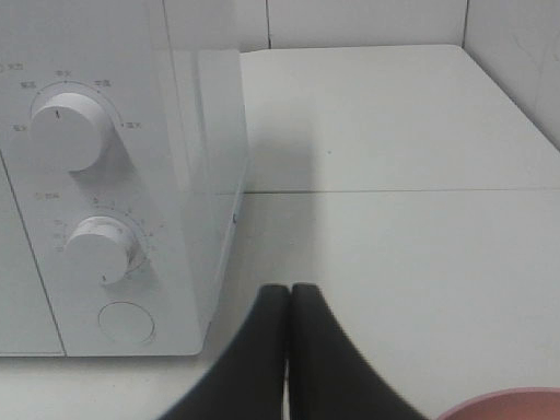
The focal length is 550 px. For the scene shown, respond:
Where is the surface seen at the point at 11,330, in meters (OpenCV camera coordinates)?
(-0.176, 0.079, 0.370)

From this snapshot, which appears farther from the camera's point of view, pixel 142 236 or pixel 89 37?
pixel 142 236

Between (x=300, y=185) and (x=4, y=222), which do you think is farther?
(x=300, y=185)

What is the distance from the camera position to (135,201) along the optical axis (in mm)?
312

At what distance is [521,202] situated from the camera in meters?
0.546

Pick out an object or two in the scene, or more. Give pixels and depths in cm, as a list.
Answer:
- tiled wall (552, 37): 64.3 cm

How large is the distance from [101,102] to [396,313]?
10.45 inches

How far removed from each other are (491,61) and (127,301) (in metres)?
0.724

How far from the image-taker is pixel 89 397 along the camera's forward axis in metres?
0.371

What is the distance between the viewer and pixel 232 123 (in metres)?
0.492

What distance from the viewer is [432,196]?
0.565 meters

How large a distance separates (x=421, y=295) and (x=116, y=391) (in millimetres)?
235

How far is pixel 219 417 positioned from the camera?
0.232ft

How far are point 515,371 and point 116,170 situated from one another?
28.6 cm

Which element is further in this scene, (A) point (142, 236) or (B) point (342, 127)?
(B) point (342, 127)

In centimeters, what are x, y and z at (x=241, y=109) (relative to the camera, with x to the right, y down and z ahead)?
(-3.9, -10.1, 54.5)

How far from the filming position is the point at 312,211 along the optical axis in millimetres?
553

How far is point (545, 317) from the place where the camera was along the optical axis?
16.13 inches
